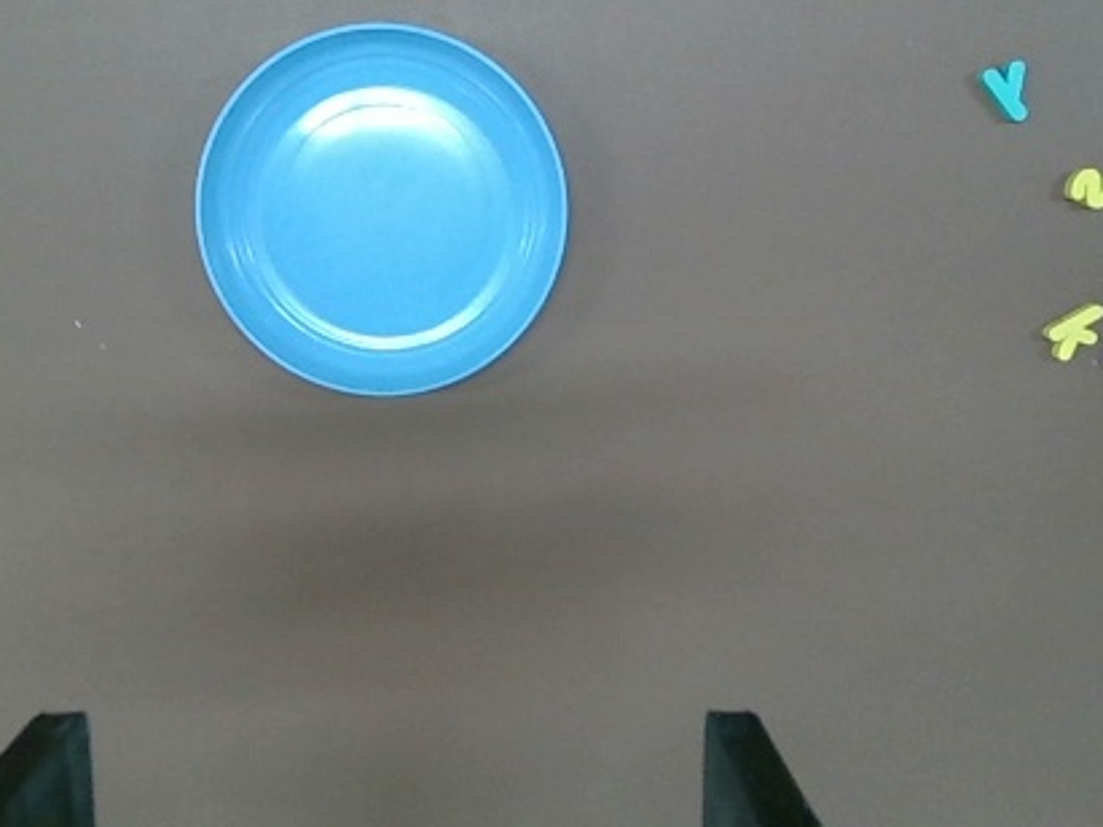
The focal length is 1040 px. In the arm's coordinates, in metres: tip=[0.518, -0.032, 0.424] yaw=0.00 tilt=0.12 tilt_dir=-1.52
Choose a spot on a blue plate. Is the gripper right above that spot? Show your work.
Blue plate: pixel (379, 183)
Spot straight below the gripper: (443, 296)
Error right in the picture ~ -0.033 m
Error up in the picture ~ 0.063 m
Picture right, in the arm's axes = (cos(yaw), sin(yaw)) = (cos(0.00), sin(0.00)) = (1.000, 0.000)
Picture up, in the arm's axes = (-sin(yaw), cos(yaw)) = (0.000, 1.000)
Move = error right * picture right + error up * picture up = -0.033 * (1.000, 0.000) + 0.063 * (0.000, 1.000) = (-0.033, 0.063) m
Goal = tip + move = (0.518, -0.032) + (-0.033, 0.063) = (0.485, 0.031) m
Length of the move = sqrt((-0.033)**2 + 0.063**2) = 0.071 m
Lined up (within 0.02 m)? 0.071 >= 0.02, so no
